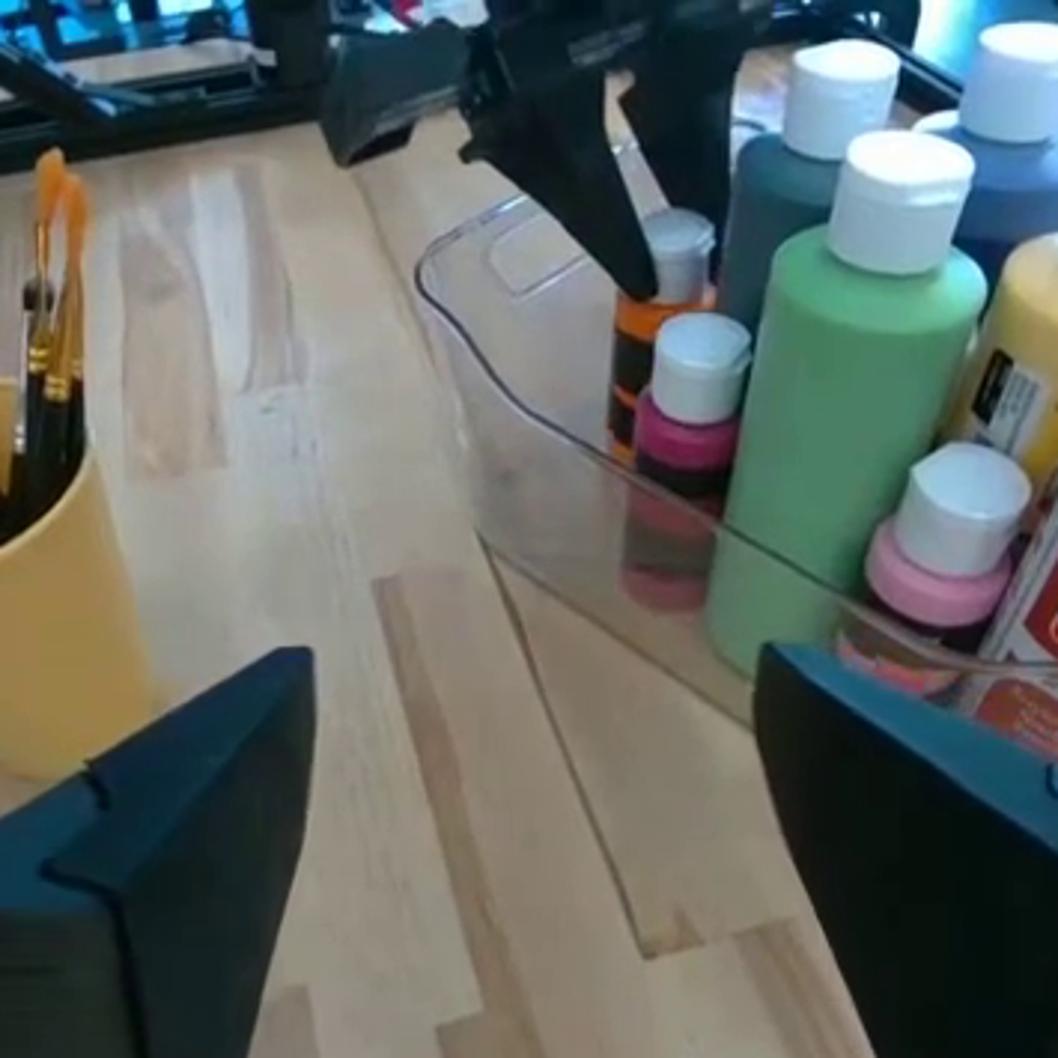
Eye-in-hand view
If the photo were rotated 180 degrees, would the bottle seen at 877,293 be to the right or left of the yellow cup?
left
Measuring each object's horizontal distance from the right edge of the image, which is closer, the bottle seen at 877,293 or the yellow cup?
the bottle
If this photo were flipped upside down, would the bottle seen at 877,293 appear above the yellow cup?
no
